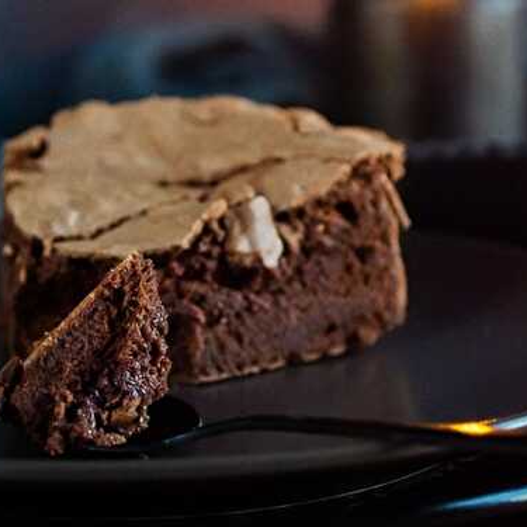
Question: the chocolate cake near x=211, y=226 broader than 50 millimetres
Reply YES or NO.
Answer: YES

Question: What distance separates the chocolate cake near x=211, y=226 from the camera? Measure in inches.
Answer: 14.0 inches

